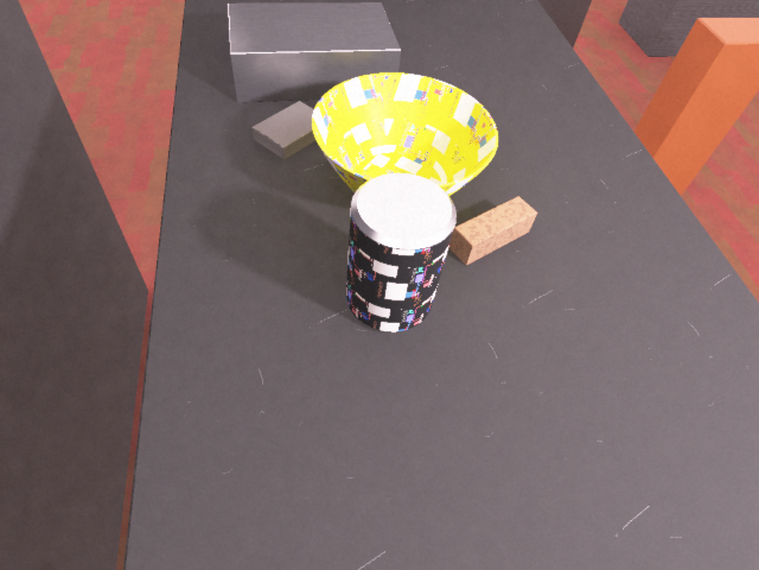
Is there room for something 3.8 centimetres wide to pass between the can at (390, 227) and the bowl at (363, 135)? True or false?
false
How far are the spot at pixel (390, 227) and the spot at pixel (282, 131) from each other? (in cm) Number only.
25.8
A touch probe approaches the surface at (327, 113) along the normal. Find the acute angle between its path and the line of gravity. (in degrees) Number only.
65
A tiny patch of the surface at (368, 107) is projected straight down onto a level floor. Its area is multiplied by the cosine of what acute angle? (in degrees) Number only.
61
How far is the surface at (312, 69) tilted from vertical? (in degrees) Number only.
0
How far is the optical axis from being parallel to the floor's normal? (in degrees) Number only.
38
